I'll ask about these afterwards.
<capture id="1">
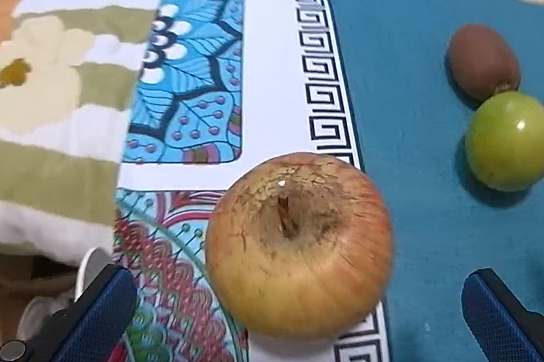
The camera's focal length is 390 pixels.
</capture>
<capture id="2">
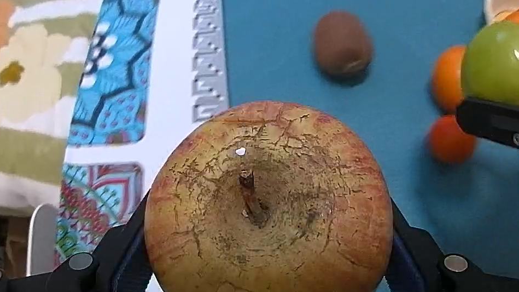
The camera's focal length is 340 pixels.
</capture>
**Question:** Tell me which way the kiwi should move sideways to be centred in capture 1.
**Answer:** left

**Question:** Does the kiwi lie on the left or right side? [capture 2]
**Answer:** right

